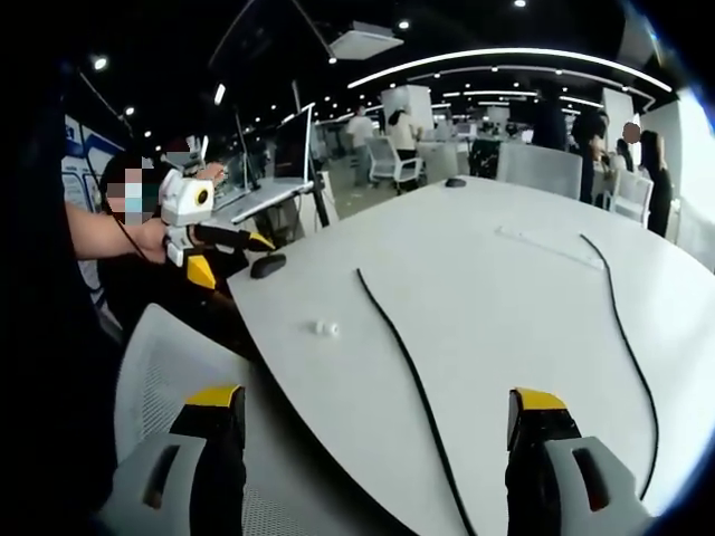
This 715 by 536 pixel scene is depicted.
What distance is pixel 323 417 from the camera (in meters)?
0.23

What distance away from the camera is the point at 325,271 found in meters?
0.50

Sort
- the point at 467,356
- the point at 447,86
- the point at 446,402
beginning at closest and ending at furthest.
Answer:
1. the point at 446,402
2. the point at 467,356
3. the point at 447,86

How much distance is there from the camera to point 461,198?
797 millimetres

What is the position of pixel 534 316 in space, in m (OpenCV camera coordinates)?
(0.255, 0.060, 0.294)

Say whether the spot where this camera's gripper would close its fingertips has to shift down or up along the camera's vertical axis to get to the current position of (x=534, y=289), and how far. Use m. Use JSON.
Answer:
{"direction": "up", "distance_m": 0.041}

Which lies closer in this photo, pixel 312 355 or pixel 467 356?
pixel 467 356

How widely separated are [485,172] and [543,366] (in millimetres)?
2792

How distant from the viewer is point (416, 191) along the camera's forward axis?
3.091ft

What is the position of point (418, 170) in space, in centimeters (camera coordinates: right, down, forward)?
(59.1, -125.7, 252.4)

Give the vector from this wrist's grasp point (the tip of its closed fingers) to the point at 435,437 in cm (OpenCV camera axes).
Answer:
(6.5, 10.1, 6.9)

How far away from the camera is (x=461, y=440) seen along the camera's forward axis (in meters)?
0.18

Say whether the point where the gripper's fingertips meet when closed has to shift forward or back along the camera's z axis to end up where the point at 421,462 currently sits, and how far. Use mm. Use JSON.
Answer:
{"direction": "forward", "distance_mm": 48}

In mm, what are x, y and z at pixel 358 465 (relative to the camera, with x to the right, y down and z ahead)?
(-10, 187, 181)

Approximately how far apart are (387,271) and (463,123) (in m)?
3.84

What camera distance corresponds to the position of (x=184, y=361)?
235 millimetres

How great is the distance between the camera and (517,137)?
263.4cm

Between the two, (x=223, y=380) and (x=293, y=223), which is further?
(x=293, y=223)

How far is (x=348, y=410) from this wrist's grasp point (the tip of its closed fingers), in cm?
14.7

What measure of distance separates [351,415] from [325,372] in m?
0.07

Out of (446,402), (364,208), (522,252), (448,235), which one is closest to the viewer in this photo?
(446,402)

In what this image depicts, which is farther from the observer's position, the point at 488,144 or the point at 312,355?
the point at 488,144

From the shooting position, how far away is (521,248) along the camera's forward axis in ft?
1.49

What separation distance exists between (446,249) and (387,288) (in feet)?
0.59

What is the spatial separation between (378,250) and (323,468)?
44.8 cm

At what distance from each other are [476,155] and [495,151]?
0.29m

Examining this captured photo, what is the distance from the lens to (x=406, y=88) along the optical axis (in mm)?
3704
